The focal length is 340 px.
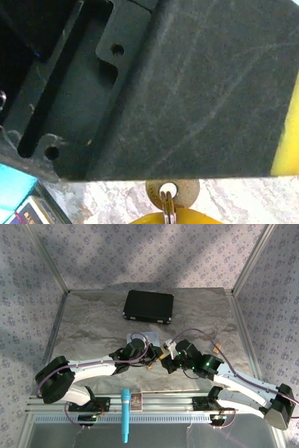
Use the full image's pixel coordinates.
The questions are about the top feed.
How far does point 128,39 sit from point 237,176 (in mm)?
38

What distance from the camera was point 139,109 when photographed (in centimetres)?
6.7

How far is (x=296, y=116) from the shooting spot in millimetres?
67

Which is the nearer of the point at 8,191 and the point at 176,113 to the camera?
the point at 176,113

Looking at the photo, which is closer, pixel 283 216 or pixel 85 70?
pixel 85 70

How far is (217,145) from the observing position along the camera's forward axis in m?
0.066

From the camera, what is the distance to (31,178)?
29.4 centimetres

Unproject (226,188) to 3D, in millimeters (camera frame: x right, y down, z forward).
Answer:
(55, 55, 241)

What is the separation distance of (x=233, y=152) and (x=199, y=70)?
1.8 cm

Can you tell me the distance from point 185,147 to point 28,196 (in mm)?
267

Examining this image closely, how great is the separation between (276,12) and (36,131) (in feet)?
0.191

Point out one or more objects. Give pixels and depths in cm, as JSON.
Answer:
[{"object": "key", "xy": [170, 194], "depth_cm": 9.2}]

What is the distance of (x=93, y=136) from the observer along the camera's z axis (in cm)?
7.8

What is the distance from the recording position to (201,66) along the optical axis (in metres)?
0.068

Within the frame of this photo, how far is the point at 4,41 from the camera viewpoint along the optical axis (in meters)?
0.070

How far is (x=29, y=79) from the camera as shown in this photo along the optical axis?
0.074 m

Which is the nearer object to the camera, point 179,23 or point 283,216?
point 179,23

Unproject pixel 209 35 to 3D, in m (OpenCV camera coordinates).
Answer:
(0.013, -0.016, 0.069)
